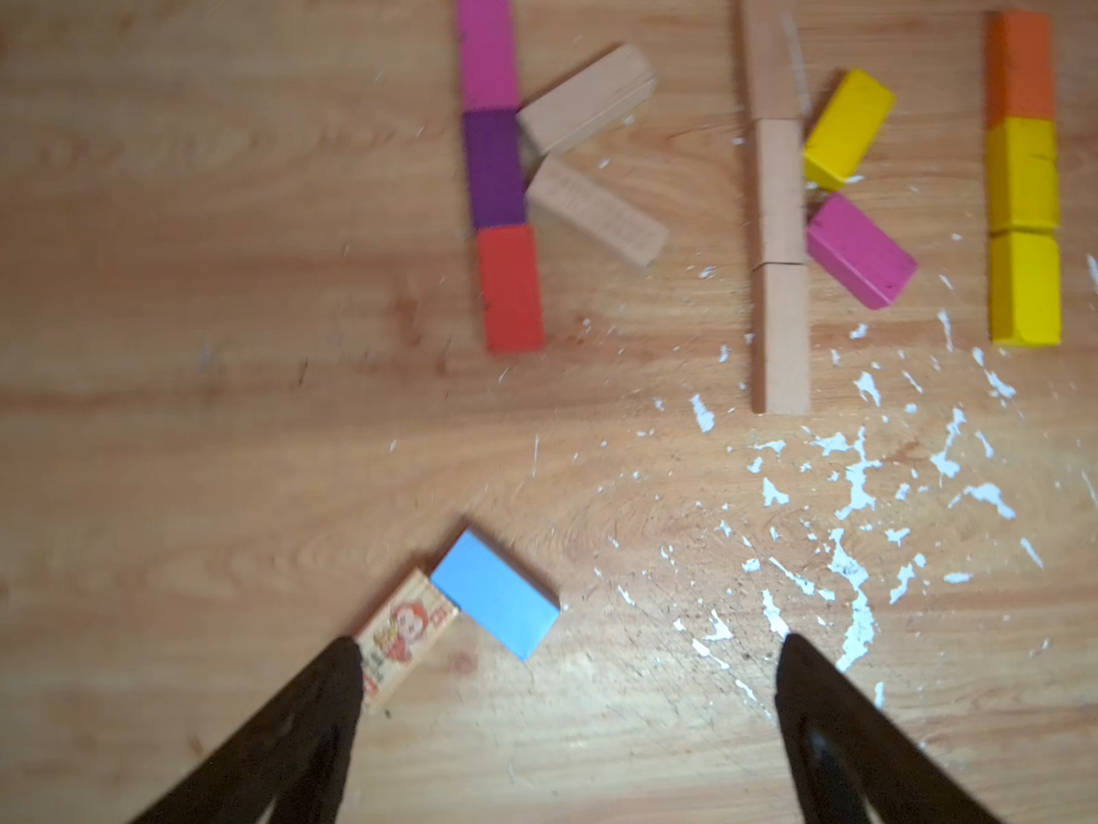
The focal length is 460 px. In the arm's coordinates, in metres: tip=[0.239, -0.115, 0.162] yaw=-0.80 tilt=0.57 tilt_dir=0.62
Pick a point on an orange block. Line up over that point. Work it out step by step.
Orange block: at (1020, 36)
Where the gripper would land: (542, 531)
Offset right in the picture ≈ 0.283 m
Offset up in the picture ≈ 0.267 m
Picture right, in the arm's axes = (cos(yaw), sin(yaw)) = (cos(-0.80), sin(-0.80)) = (0.697, -0.717)
Picture up, in the arm's axes = (-sin(yaw), cos(yaw)) = (0.717, 0.697)
Move = offset right × picture right + offset up × picture up = 0.283 × (0.697, -0.717) + 0.267 × (0.717, 0.697) = (0.389, -0.017) m
New position = tip + move = (0.239, -0.115) + (0.389, -0.017) = (0.628, -0.132) m
Distance to move = √(0.389² + (-0.017)²) = 0.389 m
Lined up before moving (within 0.02 m)? 0.389 ≥ 0.02, so no
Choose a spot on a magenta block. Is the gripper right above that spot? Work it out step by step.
Magenta block: at (850, 247)
Where the gripper would land: (542, 531)
Offset right in the picture ≈ 0.166 m
Offset up in the picture ≈ 0.141 m
Picture right, in the arm's axes = (cos(yaw), sin(yaw)) = (cos(-0.80), sin(-0.80)) = (0.697, -0.717)
Picture up, in the arm's axes = (-sin(yaw), cos(yaw)) = (0.717, 0.697)
Move = offset right × picture right + offset up × picture up = 0.166 × (0.697, -0.717) + 0.141 × (0.717, 0.697) = (0.217, -0.021) m
New position = tip + move = (0.239, -0.115) + (0.217, -0.021) = (0.456, -0.136) m
Distance to move = √(0.217² + (-0.021)²) = 0.218 m
Lined up (within 0.02 m)? 0.218 ≥ 0.02, so no
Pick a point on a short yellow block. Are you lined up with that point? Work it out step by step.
Short yellow block: at (1020, 144)
Where the gripper would land: (542, 531)
Offset right in the picture ≈ 0.275 m
Offset up in the picture ≈ 0.201 m
Picture right, in the arm's axes = (cos(yaw), sin(yaw)) = (cos(-0.80), sin(-0.80)) = (0.697, -0.717)
Picture up, in the arm's axes = (-sin(yaw), cos(yaw)) = (0.717, 0.697)
Move = offset right × picture right + offset up × picture up = 0.275 × (0.697, -0.717) + 0.201 × (0.717, 0.697) = (0.336, -0.057) m
New position = tip + move = (0.239, -0.115) + (0.336, -0.057) = (0.575, -0.172) m
Distance to move = √(0.336² + (-0.057)²) = 0.341 m
Lined up (within 0.02 m)? 0.341 ≥ 0.02, so no
